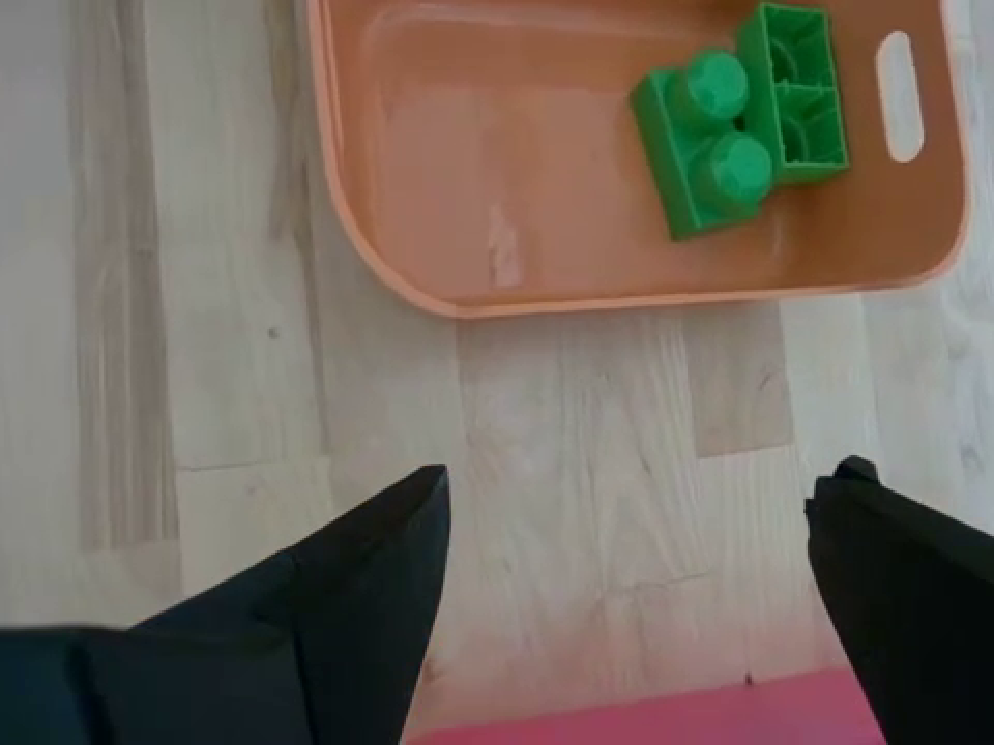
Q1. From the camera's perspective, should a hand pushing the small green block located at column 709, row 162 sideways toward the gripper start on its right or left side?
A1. right

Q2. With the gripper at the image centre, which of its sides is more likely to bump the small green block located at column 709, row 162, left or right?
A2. right

